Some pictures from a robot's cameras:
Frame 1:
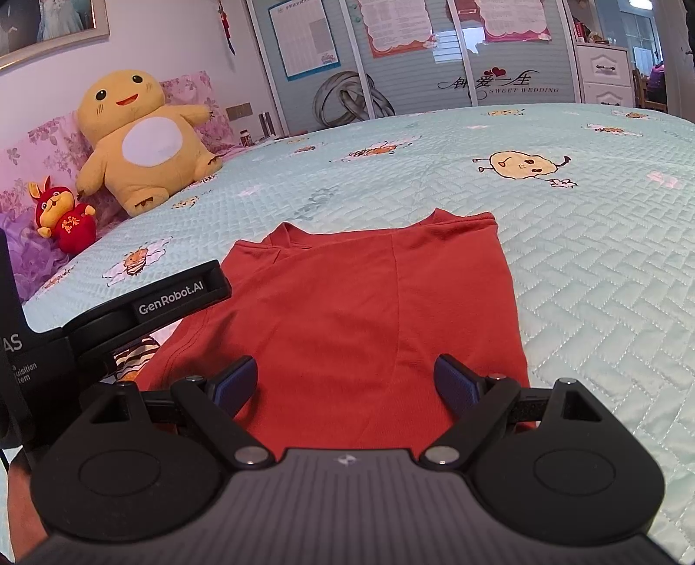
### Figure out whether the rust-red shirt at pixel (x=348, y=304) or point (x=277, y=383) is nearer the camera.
point (x=277, y=383)

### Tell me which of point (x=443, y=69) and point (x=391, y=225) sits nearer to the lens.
point (x=391, y=225)

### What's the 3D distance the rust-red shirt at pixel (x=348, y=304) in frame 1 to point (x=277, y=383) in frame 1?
6.3 cm

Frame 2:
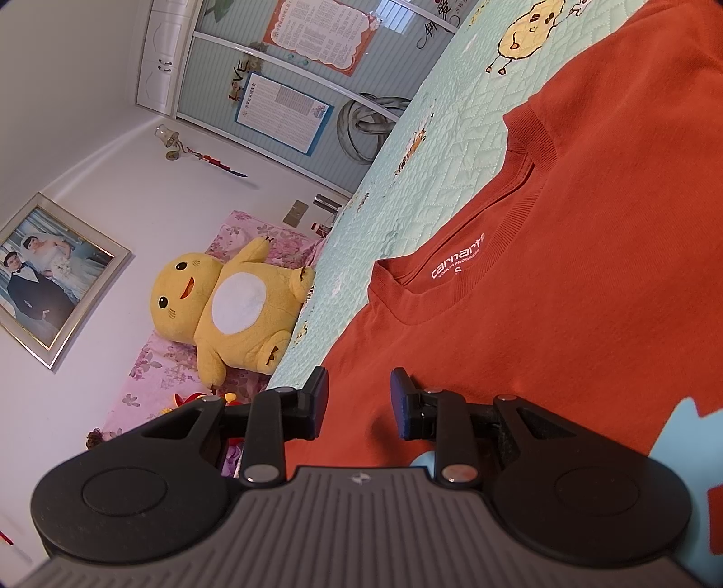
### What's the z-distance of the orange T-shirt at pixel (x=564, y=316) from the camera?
9.0 cm

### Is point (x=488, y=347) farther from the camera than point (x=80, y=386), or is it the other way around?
point (x=80, y=386)

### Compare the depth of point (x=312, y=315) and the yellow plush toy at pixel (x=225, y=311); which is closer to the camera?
point (x=312, y=315)

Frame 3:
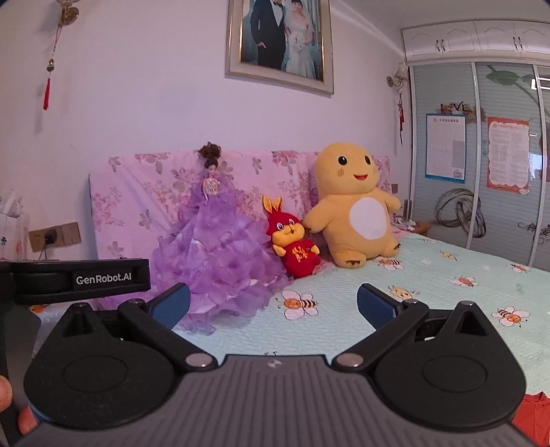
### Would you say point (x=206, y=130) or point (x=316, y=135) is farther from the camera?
point (x=316, y=135)

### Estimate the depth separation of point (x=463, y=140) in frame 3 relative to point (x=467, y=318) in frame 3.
164.2 cm

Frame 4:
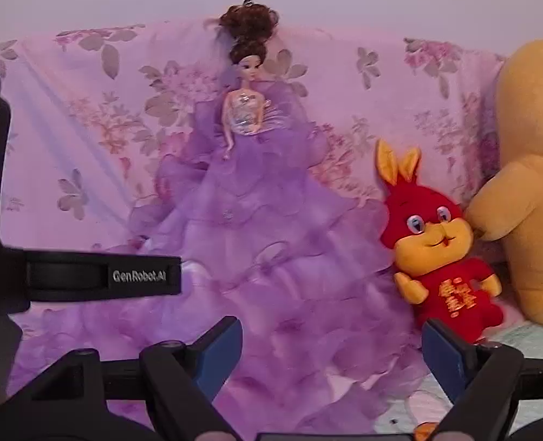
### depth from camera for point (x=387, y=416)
48.5 cm

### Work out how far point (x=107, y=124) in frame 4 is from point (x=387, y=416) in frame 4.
56.9 cm

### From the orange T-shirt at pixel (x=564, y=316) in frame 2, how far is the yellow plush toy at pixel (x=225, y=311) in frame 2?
110.1 cm

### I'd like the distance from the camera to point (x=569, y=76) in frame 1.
123.2 cm

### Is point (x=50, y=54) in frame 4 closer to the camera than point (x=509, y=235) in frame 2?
no

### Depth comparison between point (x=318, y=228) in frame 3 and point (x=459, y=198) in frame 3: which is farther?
point (x=459, y=198) in frame 3

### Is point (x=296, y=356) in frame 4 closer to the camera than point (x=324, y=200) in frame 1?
no

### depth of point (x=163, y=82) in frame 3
91.0 cm

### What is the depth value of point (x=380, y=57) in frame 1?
164.0 cm

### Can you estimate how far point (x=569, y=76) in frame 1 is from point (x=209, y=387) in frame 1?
211.7 cm

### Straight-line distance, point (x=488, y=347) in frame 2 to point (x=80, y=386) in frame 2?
156.4 cm

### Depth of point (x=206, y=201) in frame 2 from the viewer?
180.2 cm

